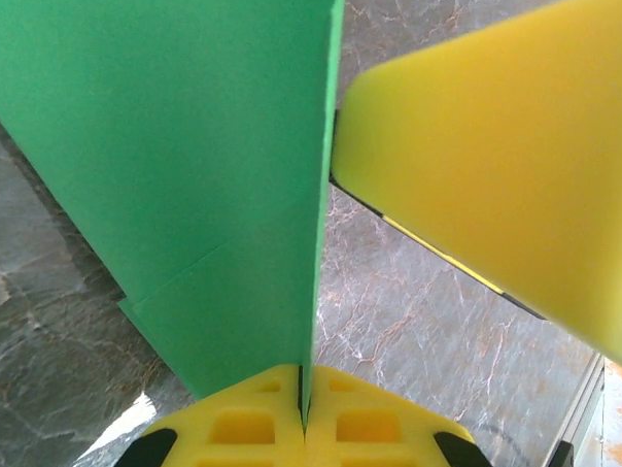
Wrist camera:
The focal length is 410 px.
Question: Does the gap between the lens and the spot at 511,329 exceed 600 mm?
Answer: no

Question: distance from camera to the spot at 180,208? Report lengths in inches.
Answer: approx. 3.6 in

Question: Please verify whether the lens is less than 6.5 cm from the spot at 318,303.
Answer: no

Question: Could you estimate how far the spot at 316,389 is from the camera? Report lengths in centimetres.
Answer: approx. 7.7 cm

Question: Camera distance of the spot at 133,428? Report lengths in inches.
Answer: approx. 3.7 in

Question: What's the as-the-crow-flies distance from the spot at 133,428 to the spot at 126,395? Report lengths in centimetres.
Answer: approx. 0.9 cm

